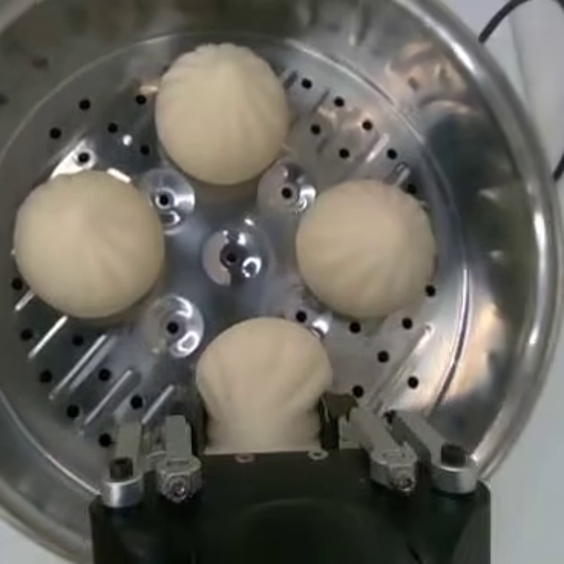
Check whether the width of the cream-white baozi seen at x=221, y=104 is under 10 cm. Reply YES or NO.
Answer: YES
